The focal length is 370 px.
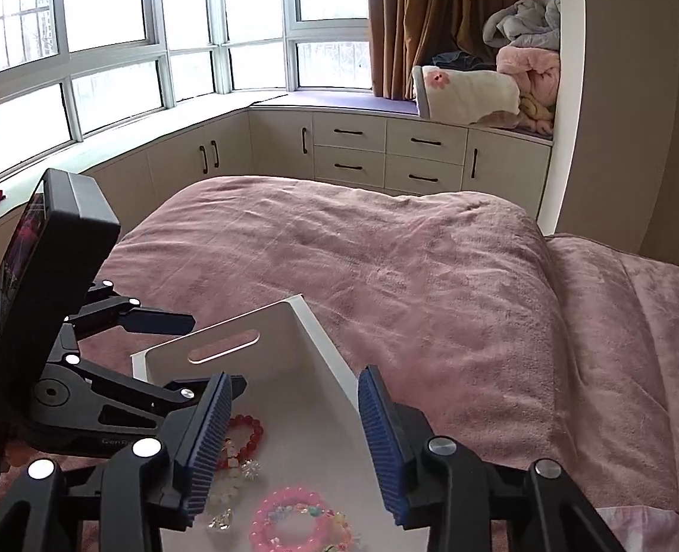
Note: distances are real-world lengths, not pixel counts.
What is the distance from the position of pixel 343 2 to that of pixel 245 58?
0.81 m

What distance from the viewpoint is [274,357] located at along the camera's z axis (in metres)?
0.39

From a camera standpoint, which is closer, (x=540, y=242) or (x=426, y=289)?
(x=426, y=289)

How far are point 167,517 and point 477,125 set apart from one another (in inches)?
62.45

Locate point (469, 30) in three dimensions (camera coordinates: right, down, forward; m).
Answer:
(0.691, -1.218, 1.447)

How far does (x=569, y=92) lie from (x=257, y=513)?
1455 millimetres

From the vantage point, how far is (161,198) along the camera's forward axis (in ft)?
4.21

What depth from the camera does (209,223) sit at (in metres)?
0.67

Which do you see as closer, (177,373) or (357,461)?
(357,461)

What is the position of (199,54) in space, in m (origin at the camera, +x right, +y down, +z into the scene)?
(-0.898, -1.514, 2.015)

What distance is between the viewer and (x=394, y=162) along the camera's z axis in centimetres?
158.3

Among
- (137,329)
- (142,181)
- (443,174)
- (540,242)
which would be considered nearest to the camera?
(137,329)

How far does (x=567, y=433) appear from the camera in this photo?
0.29 meters

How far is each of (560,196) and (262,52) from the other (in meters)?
2.01

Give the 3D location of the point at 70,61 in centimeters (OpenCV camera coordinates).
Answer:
(-122.7, -104.0, 115.2)

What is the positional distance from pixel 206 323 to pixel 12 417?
0.37 meters

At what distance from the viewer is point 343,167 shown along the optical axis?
66.13 inches

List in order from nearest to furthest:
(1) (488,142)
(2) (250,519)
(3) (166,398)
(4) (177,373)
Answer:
1. (3) (166,398)
2. (2) (250,519)
3. (4) (177,373)
4. (1) (488,142)

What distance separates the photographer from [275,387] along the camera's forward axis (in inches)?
15.55

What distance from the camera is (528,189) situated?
1.41 m

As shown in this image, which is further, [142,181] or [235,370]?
[142,181]

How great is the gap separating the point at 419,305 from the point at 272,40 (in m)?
2.22

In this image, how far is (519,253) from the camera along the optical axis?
519 millimetres
